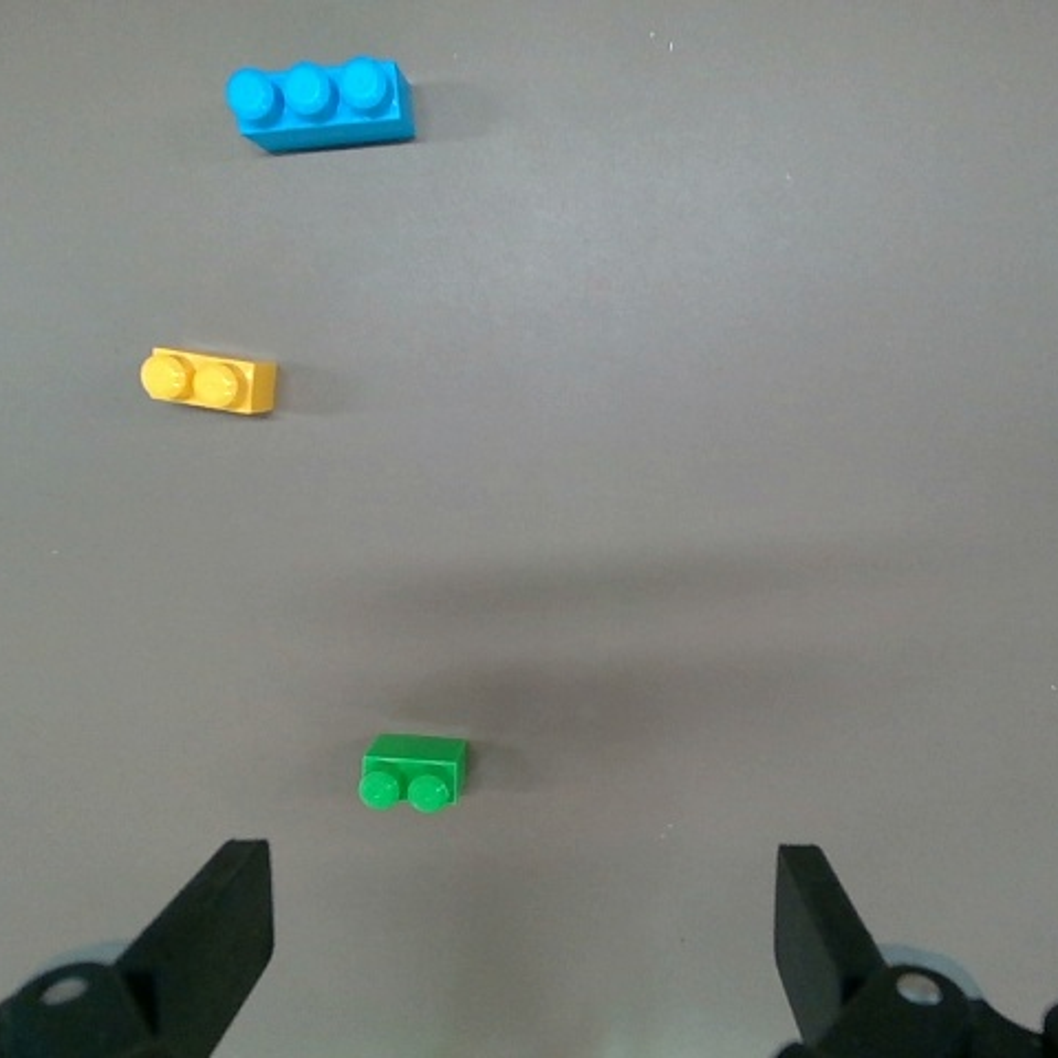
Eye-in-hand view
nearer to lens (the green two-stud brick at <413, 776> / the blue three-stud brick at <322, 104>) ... blue three-stud brick
